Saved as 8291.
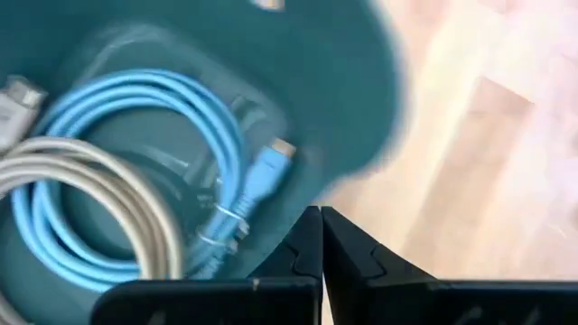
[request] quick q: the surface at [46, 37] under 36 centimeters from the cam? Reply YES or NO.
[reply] YES.
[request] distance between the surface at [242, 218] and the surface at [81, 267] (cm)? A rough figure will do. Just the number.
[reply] 10
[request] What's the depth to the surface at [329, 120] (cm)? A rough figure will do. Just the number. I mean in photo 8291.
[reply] 21
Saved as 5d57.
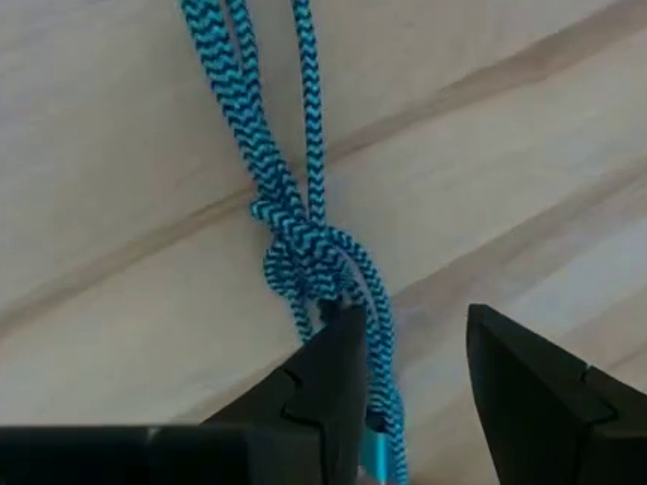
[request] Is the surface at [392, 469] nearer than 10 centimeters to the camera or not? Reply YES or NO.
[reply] NO.
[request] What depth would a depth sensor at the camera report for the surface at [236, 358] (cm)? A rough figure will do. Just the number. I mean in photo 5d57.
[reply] 14
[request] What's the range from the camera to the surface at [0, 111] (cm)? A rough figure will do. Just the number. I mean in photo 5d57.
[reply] 11
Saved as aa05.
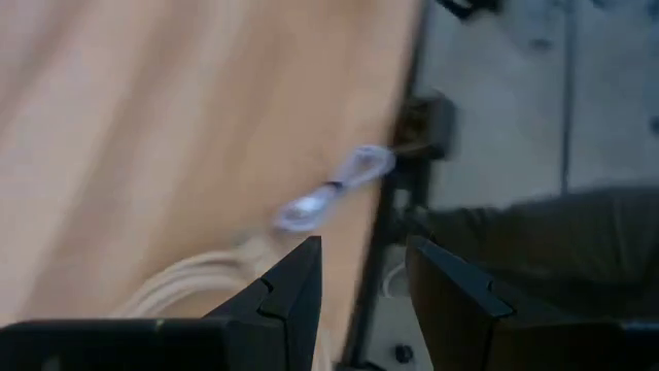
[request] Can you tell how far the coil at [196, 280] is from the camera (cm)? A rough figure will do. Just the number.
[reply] 20
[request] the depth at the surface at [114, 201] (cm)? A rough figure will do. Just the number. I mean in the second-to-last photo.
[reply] 12
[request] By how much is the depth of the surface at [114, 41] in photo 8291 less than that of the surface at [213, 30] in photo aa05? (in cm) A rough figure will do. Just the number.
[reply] 3
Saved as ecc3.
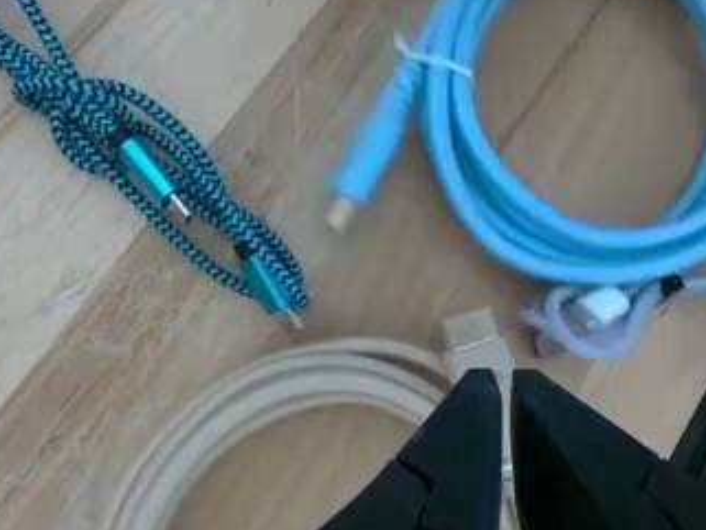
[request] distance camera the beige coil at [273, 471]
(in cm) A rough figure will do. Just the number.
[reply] 21
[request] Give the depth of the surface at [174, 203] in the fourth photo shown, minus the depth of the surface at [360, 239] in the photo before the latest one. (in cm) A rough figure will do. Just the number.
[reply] -5
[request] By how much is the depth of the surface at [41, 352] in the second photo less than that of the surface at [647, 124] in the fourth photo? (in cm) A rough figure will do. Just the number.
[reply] 12
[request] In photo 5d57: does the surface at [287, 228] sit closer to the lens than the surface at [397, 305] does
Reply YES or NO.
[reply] YES.
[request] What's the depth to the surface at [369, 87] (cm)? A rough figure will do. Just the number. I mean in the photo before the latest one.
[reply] 28
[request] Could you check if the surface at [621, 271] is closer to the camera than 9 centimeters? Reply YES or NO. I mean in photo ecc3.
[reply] NO.
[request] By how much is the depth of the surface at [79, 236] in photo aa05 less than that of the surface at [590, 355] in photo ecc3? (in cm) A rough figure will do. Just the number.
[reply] 4
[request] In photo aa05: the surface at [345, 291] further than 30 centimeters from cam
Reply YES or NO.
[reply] NO.
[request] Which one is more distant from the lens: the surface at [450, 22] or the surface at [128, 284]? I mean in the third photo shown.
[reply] surface at [450, 22]
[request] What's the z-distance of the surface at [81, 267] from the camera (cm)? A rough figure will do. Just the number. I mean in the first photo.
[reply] 17
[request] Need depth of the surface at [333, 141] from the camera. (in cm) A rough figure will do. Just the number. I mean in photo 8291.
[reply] 21
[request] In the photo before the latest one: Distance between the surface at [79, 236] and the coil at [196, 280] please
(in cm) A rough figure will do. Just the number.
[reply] 7
